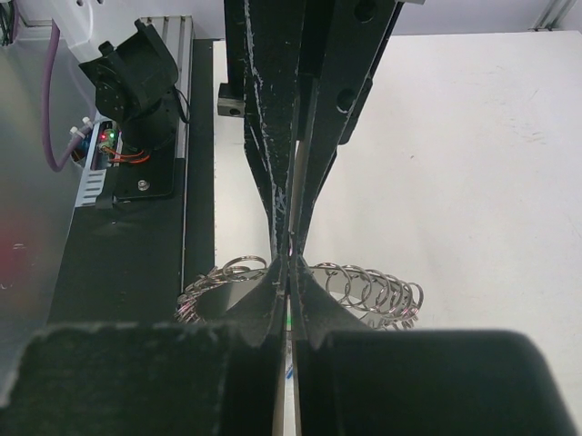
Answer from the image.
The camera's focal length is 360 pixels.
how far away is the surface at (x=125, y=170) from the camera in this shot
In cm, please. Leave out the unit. 44.8
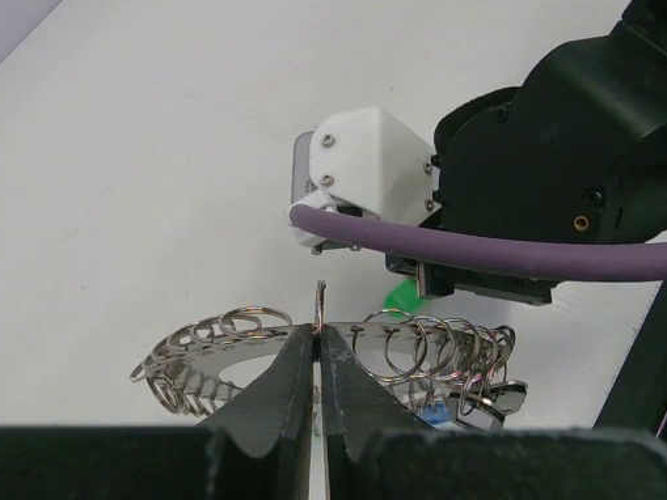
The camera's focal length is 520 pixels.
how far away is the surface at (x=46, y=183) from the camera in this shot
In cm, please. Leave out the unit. 49.5
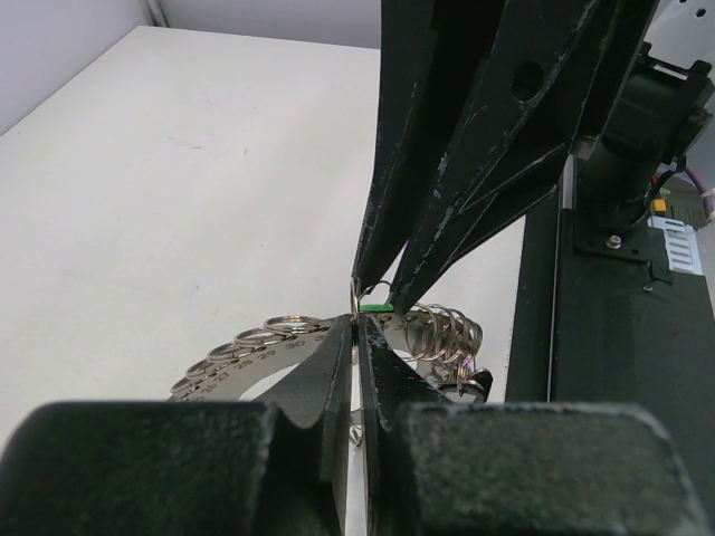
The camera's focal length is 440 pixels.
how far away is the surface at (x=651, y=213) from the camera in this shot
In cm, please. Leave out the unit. 46.0
